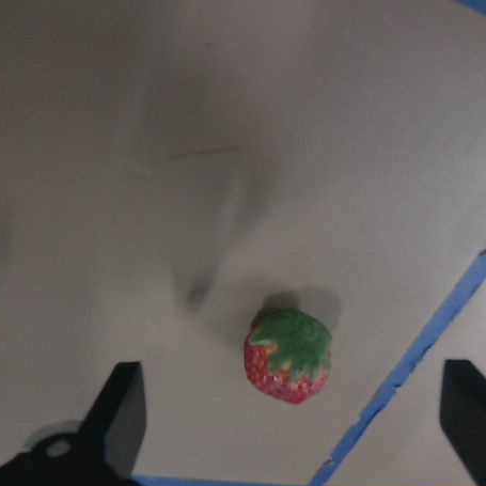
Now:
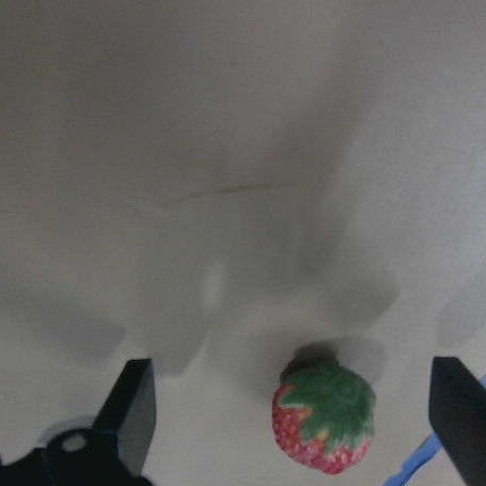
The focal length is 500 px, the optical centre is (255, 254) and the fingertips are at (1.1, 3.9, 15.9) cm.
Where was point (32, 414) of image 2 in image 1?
[32, 363]
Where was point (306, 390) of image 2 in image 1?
[272, 329]
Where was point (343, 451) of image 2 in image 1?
[304, 380]
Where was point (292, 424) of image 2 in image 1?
[260, 360]
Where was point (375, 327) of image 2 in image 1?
[330, 278]
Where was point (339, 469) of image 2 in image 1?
[300, 398]
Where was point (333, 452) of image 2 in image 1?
[296, 381]
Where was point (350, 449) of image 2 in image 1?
[310, 378]
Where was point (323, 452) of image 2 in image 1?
[287, 381]
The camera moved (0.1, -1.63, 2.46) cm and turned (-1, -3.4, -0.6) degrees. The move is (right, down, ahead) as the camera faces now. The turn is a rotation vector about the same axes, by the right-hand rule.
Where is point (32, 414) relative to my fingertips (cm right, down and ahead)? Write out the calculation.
Match in image 1: (32, 363)
Lens distortion: small
With the camera's turn undone = (32, 363) rotated by (1, 3.4, 0.6) degrees = (66, 349)
Shift in y = 349 - 414 = -65 px
Pixels from centre = 349 - 254 = 95 px
Depth = (focal length * move down - pixels from centre * move ahead) / shift = (500 * (-1.63) - 95 * 2.46) / (-65) = (-815 - 233.7) / (-65) = -1048.7 / (-65) = 16.1 cm
Right of the camera = (x - centre x) * depth / focal length = (32 - 255) * 16.1 / 500 = -7.2 cm
Down from the camera = (y - centre y) * depth / focal length = (414 - 254) * 16.1 / 500 = 5.2 cm
Offset = (right, down, depth) - fingertips = (-7.2, 5.2, 16.1) - (1.1, 3.9, 15.9) = (-8.3, 1.3, 0.2) cm
Between the fingers? no
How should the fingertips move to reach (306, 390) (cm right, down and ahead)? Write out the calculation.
Match in image 1: (272, 329)
Lens distortion: small
With the camera's turn undone = (272, 329) rotated by (1, 3.4, 0.6) degrees = (301, 321)
Shift in y = 321 - 390 = -69 px
Pixels from centre = 321 - 254 = 67 px
Depth = (focal length * move down - pixels from centre * move ahead) / shift = (500 * (-1.63) - 67 * 2.46) / (-69) = (-815 - 164.82) / (-69) = -979.82 / (-69) = 14.2 cm
Right of the camera = (x - centre x) * depth / focal length = (306 - 255) * 14.2 / 500 = 1.4 cm
Down from the camera = (y - centre y) * depth / focal length = (390 - 254) * 14.2 / 500 = 3.9 cm
Offset = (right, down, depth) - fingertips = (1.4, 3.9, 14.2) - (1.1, 3.9, 15.9) = (0.3, 0.0, -1.7) cm
Between the fingers? yes
